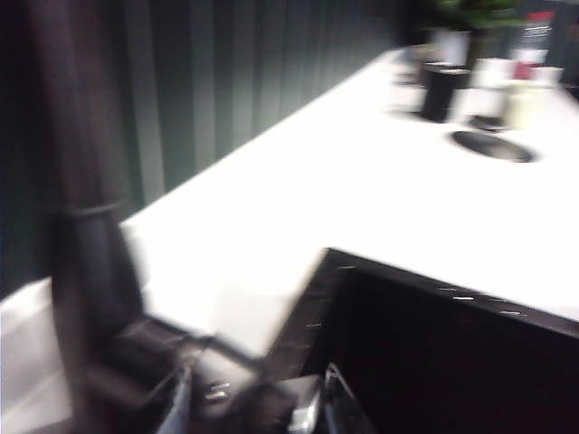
Distance from the claw tips to the faucet pipe at column 77, row 225 is estimated at nine centimetres.
